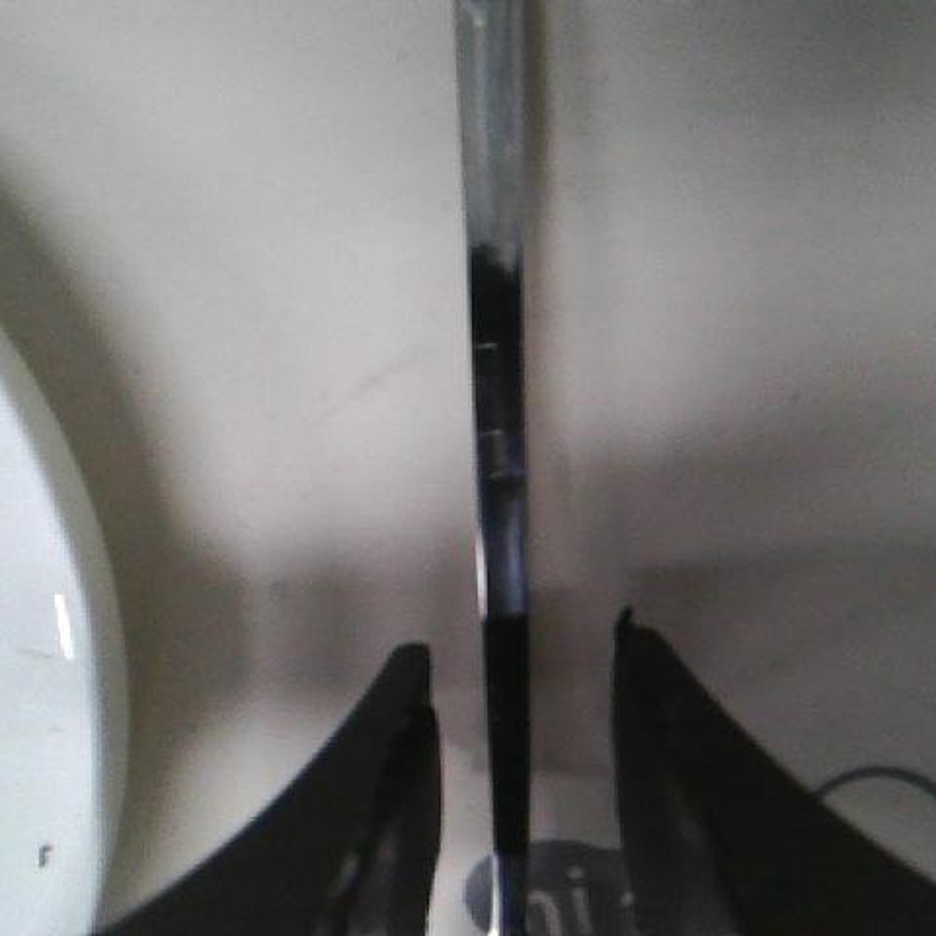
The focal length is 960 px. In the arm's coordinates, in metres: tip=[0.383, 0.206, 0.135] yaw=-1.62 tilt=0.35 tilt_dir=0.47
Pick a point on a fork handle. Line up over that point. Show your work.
Fork handle: at (500, 470)
Spot straight below the gripper: (550, 673)
Offset right in the image: about -0.006 m
Offset up in the image: about 0.029 m
Image right, in the arm's axes = (cos(yaw), sin(yaw)) = (cos(-1.62), sin(-1.62)) = (-0.049, -0.999)
Image up, in the arm's axes = (-sin(yaw), cos(yaw)) = (0.999, -0.049)
Move = offset right * image right + offset up * image up = -0.006 * (-0.049, -0.999) + 0.029 * (0.999, -0.049) = (0.029, 0.005) m
Goal = tip + move = (0.383, 0.206) + (0.029, 0.005) = (0.412, 0.211) m
Length of the move = sqrt(0.029^2 + 0.005^2) = 0.029 m
Lined up before moving (within 0.02 m)? 0.029 >= 0.02, so no
